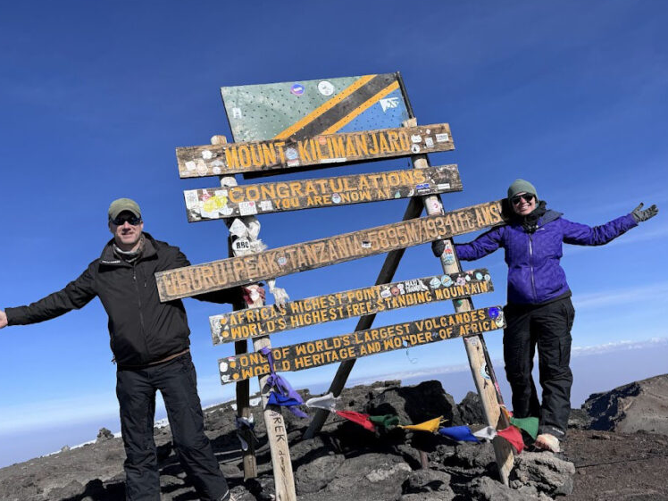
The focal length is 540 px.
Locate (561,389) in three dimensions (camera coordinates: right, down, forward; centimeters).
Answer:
(265, 162, 630)

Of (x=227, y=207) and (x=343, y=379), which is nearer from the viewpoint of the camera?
(x=227, y=207)

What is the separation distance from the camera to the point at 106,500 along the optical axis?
6521 millimetres

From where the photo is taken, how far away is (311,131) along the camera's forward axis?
6409 millimetres

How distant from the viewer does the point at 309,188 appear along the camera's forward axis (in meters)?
6.01

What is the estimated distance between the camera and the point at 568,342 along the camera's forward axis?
20.8 ft

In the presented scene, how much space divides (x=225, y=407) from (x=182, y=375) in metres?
8.36

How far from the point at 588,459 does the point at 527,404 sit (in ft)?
3.47

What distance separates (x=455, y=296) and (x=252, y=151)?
2.81 metres

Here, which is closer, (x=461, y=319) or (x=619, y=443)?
(x=461, y=319)

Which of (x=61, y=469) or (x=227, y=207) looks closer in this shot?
(x=227, y=207)

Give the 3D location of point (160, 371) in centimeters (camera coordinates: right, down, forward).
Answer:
(-165, 114, 516)

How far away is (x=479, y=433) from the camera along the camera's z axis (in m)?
5.45

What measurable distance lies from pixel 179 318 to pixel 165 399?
78 centimetres

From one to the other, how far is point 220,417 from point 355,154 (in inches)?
296

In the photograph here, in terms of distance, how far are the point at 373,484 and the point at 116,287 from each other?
11.8ft

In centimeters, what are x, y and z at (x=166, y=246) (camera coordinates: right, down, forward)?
(-174, -5, 565)

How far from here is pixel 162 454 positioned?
8509 mm

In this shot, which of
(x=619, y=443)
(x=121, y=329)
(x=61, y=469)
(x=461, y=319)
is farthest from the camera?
(x=61, y=469)

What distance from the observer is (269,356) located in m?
5.44

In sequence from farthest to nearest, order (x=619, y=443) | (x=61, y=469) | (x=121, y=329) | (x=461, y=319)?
(x=61, y=469)
(x=619, y=443)
(x=461, y=319)
(x=121, y=329)

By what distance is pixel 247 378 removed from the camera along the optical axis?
5412 mm

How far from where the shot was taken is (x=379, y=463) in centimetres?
658
